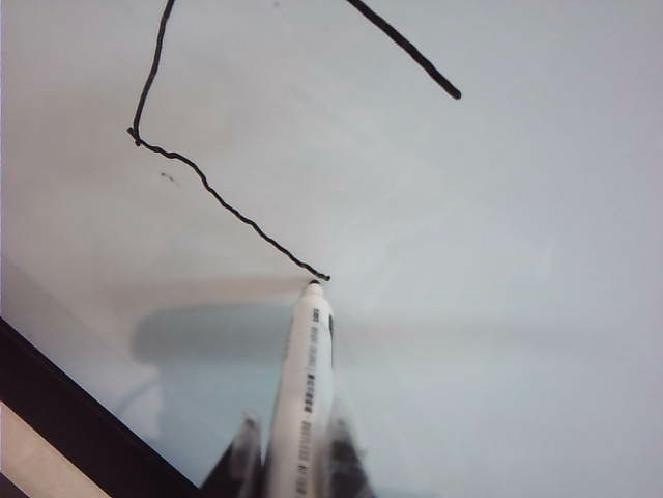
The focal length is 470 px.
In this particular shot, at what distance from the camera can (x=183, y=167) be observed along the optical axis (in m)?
0.19

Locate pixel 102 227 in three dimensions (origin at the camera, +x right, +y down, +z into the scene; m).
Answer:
(-0.115, -0.010, 0.231)

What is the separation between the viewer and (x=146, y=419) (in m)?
0.29

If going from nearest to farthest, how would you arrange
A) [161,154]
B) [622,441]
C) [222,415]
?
1. [622,441]
2. [161,154]
3. [222,415]

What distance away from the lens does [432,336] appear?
171 millimetres

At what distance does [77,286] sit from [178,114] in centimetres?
13.9

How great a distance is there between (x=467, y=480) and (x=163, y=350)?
16.3 centimetres

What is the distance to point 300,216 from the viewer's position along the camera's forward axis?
0.573 ft

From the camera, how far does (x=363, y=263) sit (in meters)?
0.17

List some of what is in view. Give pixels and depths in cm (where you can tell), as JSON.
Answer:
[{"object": "rectangle", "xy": [238, 156], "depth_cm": 17.6}, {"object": "pen", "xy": [305, 384]}]

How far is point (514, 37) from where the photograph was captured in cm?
12.1

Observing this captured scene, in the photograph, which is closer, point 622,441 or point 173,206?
point 622,441

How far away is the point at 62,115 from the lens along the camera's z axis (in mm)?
208

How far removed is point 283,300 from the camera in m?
0.20

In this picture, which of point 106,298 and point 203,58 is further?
point 106,298

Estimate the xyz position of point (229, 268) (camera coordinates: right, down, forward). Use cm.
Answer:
(-4.7, 0.9, 20.4)

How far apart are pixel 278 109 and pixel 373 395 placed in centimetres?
12.0

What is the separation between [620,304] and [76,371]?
0.31 m
